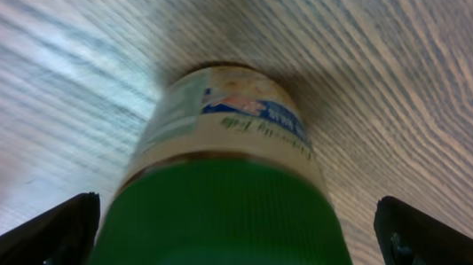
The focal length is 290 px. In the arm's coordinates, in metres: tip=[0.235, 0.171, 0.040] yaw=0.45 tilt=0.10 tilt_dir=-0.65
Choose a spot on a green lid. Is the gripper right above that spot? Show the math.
Green lid: pixel (226, 211)
Where the gripper would land: (234, 127)
Gap right in the image ≈ -0.003 m
Gap up in the image ≈ 0.026 m (measured parallel to the ground, though from here the point appears below the landing spot)
Image right, in the arm's axes = (cos(yaw), sin(yaw)) = (cos(0.45), sin(0.45)) = (0.900, 0.435)
Image up, in the arm's axes = (-sin(yaw), cos(yaw)) = (-0.435, 0.900)
Move = gap right × image right + gap up × image up = -0.003 × (0.900, 0.435) + 0.026 × (-0.435, 0.900) = (-0.014, 0.022) m
Goal = tip + move = (0.235, 0.171) + (-0.014, 0.022) = (0.221, 0.193) m
Distance to move = √((-0.014)² + 0.022²) = 0.026 m
Lined up (within 0.02 m)? 0.026 ≥ 0.02, so no
